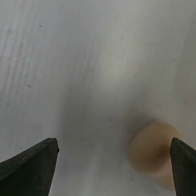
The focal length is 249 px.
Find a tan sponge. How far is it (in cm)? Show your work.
Pixel: (152, 153)
Endpoints: (150, 177), (160, 121)
Size in the image = sqrt((160 - 150)^2 + (177 - 121)^2) = 57 px
Real size: about 3.8 cm
Depth = focal length * real size / size in the image = 249 * 3.8 / 57 = 16.6 cm
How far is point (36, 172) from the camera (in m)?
0.117
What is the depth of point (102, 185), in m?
0.189
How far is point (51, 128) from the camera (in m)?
0.175
